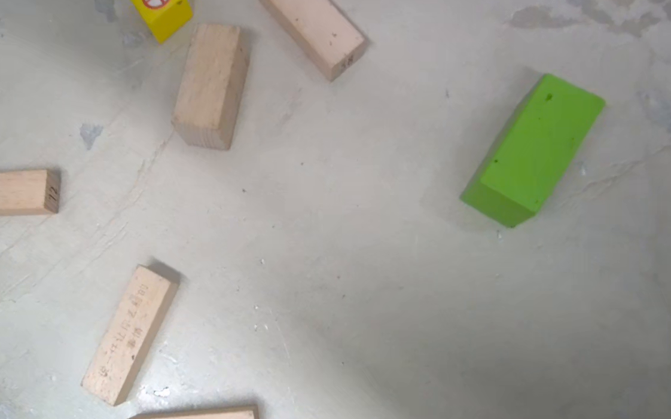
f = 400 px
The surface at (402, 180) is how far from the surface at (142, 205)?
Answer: 0.159 m.
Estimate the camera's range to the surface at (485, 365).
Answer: 0.226 m.
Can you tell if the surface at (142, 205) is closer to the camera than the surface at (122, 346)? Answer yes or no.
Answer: No.
